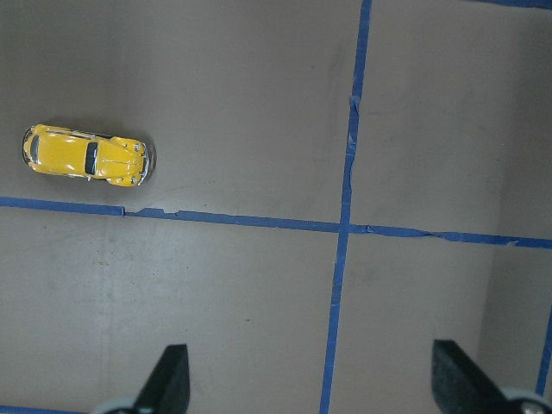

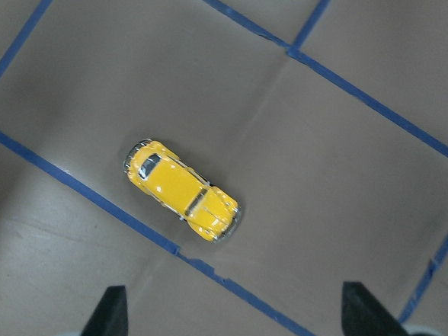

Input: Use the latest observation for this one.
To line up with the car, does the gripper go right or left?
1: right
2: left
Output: 2: left
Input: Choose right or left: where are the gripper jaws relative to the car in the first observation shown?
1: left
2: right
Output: 2: right
